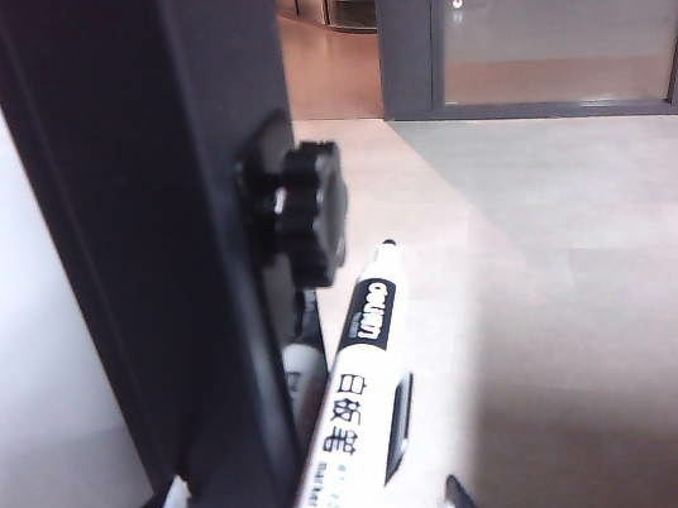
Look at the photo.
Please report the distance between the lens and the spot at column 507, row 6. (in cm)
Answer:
Around 259.4 cm.
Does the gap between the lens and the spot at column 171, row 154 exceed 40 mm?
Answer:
Yes
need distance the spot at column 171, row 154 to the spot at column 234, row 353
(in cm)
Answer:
Roughly 3.4 cm in a straight line.
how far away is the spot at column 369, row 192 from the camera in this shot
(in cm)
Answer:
About 232.5 cm.
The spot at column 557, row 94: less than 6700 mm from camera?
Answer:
Yes
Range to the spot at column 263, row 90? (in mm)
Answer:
83 mm.
